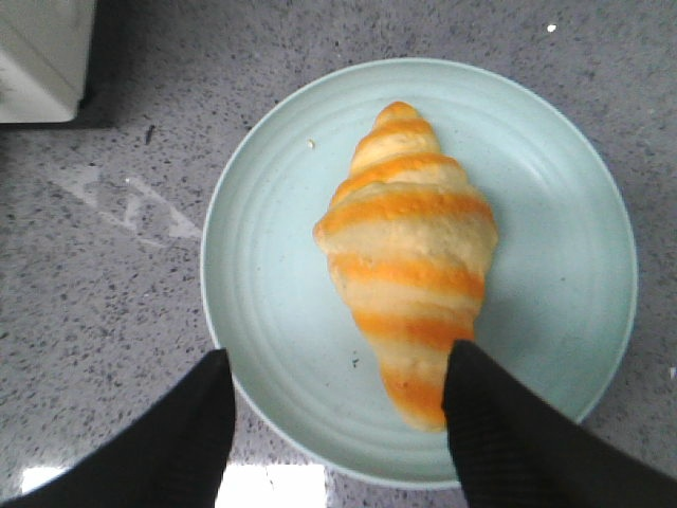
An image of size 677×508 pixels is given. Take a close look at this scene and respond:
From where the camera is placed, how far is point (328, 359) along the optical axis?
256 mm

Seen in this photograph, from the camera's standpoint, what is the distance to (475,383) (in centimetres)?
9.3

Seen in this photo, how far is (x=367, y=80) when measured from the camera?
0.273 meters

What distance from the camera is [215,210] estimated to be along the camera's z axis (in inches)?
9.95

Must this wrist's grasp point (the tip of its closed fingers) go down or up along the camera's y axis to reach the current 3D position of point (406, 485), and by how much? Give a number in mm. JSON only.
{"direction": "down", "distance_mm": 69}

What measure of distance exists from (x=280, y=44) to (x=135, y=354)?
0.622ft

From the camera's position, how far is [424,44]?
301mm

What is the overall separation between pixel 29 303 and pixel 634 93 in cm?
34.3

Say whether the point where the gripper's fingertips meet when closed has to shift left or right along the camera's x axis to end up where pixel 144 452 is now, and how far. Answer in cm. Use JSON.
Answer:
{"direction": "left", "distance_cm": 2.9}

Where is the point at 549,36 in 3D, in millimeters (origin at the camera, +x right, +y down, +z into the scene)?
(119, -118, 300)

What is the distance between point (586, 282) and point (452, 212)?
84 mm

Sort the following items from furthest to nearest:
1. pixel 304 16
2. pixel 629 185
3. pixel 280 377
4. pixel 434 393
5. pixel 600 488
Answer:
pixel 304 16, pixel 629 185, pixel 280 377, pixel 434 393, pixel 600 488

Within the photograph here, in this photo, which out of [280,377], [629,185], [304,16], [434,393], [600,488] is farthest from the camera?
[304,16]

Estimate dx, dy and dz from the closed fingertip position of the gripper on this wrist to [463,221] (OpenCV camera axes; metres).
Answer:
(0.053, -0.041, 0.111)

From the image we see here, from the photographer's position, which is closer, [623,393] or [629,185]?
[623,393]

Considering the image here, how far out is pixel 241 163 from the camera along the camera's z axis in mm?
261

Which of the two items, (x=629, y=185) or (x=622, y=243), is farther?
(x=629, y=185)

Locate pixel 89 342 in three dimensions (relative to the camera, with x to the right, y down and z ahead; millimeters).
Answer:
(-128, 50, 265)

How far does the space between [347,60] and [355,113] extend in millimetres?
40

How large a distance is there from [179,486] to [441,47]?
0.919ft

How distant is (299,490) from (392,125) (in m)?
0.179

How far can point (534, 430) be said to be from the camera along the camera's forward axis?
0.078 m

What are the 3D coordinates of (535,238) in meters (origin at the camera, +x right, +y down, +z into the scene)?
(0.099, -0.002, 0.266)

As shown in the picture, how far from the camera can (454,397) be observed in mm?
107

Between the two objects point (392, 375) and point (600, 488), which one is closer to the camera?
point (600, 488)

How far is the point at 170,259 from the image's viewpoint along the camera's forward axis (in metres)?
0.274

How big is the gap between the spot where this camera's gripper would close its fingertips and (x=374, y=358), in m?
0.141
